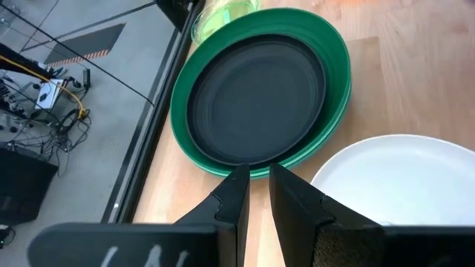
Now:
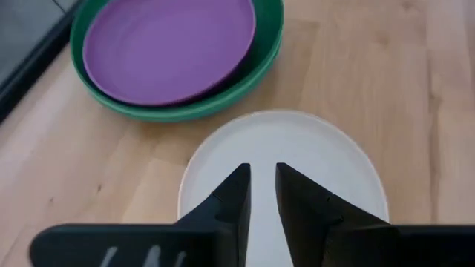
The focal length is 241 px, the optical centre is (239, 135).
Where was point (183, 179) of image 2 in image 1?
hidden
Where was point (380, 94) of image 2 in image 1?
out of view
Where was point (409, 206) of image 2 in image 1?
out of view
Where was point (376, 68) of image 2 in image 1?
[464, 60]
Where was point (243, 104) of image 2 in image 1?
[332, 139]
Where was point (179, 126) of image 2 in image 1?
hidden
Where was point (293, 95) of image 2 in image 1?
[379, 116]
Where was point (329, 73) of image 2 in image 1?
[409, 82]
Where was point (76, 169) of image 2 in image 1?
hidden
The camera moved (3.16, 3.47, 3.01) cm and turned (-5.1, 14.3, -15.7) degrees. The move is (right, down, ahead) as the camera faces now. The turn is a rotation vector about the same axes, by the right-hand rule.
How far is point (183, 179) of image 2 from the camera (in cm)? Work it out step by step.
In image 1: hidden, so can't triangulate
Depth ≈ 24.5 cm
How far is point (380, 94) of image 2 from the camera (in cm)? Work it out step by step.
In image 1: out of view, so can't triangulate
Depth ≈ 28.4 cm
